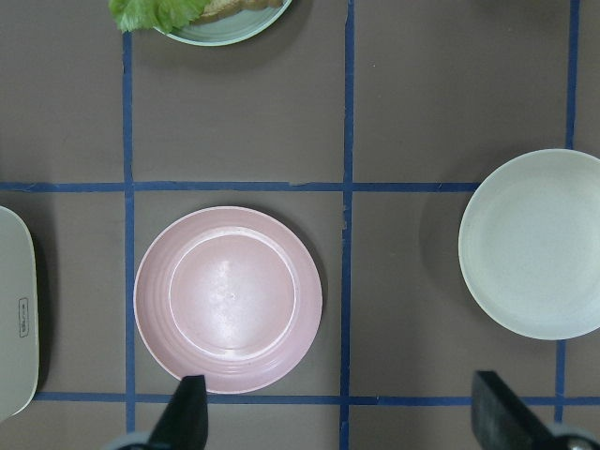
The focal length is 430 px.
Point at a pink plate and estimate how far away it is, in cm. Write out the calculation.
Location: (228, 302)
Opposite edges: (134, 299), (321, 299)
Apparent size = 321 − 134 = 187 px
Actual size ≈ 20.3 cm
Depth = focal length × actual size ÷ apparent size = 430 × 20.3 ÷ 187 = 46.7 cm
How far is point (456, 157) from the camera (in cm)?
48.0
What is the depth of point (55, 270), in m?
0.492
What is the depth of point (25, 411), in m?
0.499
